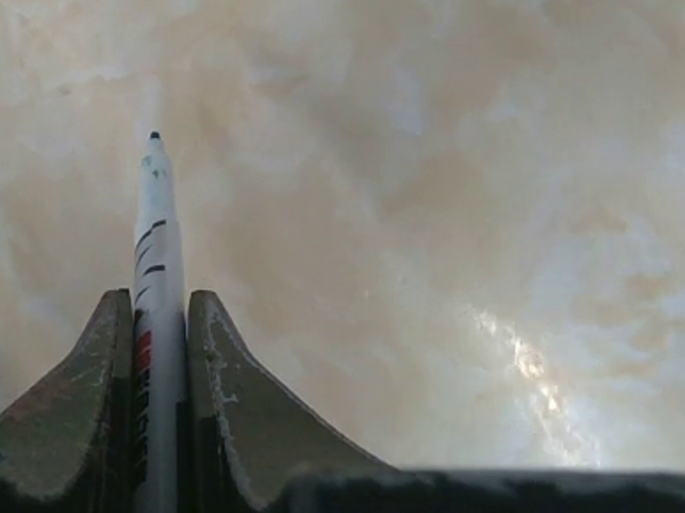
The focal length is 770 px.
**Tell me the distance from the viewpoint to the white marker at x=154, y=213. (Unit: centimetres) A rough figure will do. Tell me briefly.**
The estimated depth of the white marker at x=154, y=213 from the camera is 16 centimetres.

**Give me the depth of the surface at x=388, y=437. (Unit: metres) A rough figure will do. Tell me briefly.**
The camera sees the surface at x=388, y=437 at a depth of 0.23 metres.

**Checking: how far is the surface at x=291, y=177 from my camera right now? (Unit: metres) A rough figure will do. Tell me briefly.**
The distance from the camera to the surface at x=291, y=177 is 0.23 metres.

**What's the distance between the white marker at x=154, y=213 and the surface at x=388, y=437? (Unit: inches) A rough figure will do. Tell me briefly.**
As the crow flies, the white marker at x=154, y=213 to the surface at x=388, y=437 is 4 inches.

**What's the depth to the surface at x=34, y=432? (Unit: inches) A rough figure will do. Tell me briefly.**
The surface at x=34, y=432 lies at roughly 3 inches from the camera.

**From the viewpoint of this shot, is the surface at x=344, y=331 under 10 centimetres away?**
no

